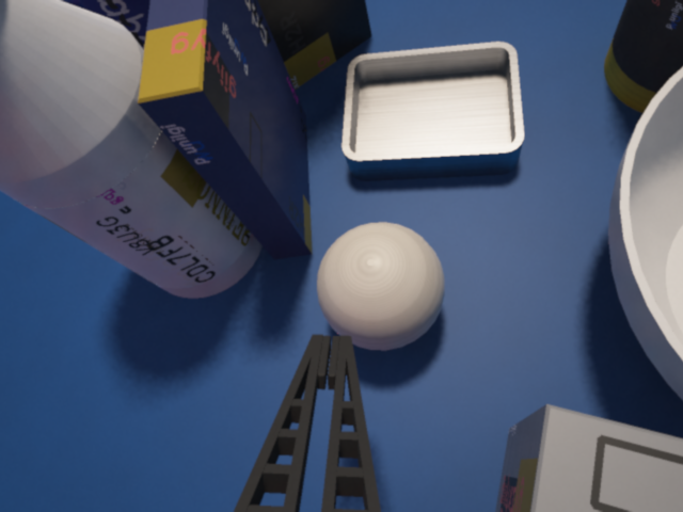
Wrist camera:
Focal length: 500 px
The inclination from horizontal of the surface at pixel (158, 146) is 89°.
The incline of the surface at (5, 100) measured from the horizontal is 58°.
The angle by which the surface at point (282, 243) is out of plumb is 0°.
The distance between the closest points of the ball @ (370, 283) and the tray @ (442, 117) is 3.9 cm.
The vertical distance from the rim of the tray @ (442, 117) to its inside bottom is 1.6 cm.
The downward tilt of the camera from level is 64°.
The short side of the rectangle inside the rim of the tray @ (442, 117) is 5.8 cm.
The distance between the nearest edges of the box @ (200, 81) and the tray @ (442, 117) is 2.2 cm.
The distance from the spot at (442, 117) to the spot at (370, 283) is 11.8 cm.
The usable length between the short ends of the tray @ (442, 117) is 7.7 cm.
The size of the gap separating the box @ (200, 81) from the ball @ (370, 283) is 1.9 cm.
